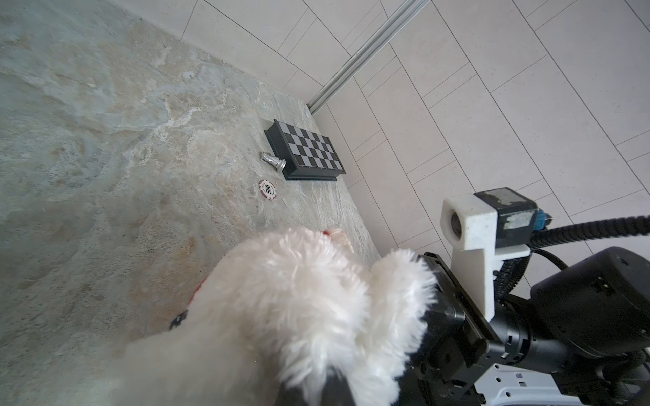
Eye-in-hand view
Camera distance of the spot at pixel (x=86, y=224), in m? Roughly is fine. 0.22 metres.
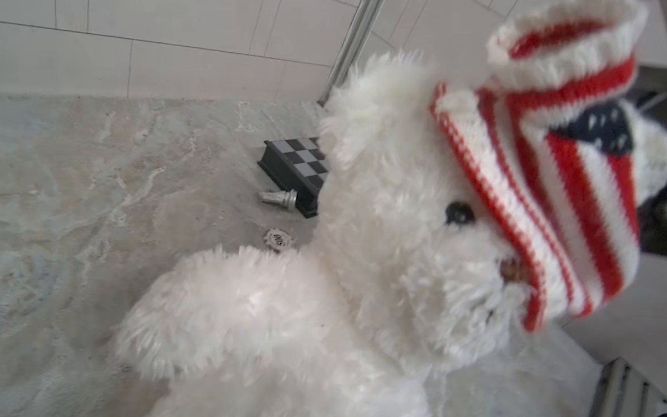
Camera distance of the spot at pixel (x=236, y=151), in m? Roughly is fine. 0.58 metres.
